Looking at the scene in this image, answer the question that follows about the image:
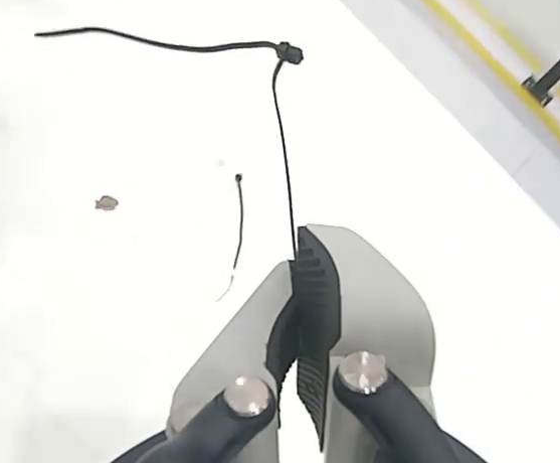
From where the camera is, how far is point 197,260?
30.5cm

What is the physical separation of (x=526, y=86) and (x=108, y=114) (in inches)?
69.60

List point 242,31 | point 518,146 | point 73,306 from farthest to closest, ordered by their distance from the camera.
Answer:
point 518,146
point 242,31
point 73,306

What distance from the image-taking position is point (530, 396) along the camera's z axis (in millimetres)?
348

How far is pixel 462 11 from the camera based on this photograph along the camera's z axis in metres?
1.722

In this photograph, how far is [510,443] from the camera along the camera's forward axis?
0.322 metres

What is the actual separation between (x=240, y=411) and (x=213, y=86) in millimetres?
337

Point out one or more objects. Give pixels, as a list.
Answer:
- zip tie (291, 55)
- short strand (241, 219)

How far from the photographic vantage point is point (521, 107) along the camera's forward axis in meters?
1.699

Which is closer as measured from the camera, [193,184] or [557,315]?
[193,184]

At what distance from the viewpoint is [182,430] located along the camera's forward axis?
3.16 inches

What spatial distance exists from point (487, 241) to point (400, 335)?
36.7cm

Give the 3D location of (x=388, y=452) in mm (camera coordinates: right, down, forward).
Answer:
(16, 34, 74)

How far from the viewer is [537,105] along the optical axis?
1.699 metres

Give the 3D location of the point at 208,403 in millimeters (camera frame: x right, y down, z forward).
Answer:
(-12, 29, 85)

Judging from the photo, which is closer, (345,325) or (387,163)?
(345,325)

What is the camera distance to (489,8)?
1.694 m

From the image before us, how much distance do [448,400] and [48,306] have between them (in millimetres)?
248
